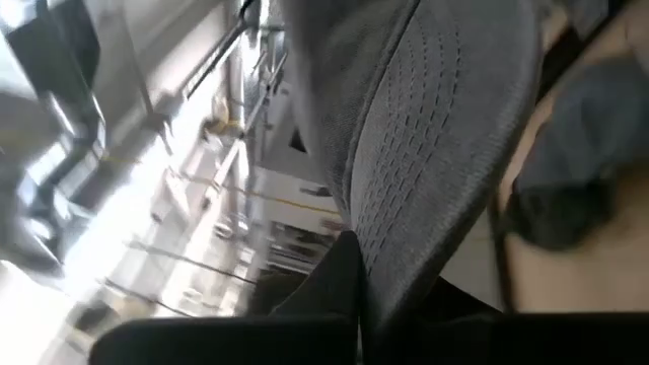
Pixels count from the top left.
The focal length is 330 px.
which one closer to camera, the spot at pixel (420, 288) or the spot at pixel (558, 97)? spot at pixel (420, 288)
quick q: the spot at pixel (459, 292) farther from cam than the spot at pixel (545, 233)? Return a boolean. False
Report the depth value at the spot at pixel (604, 184). (in inches) Just the number. 16.7
Estimate the distance from the camera to the spot at pixel (403, 110). (in inches) Just the number. 3.7
Depth to the spot at pixel (370, 194), please. (in inches) Just the number. 3.9
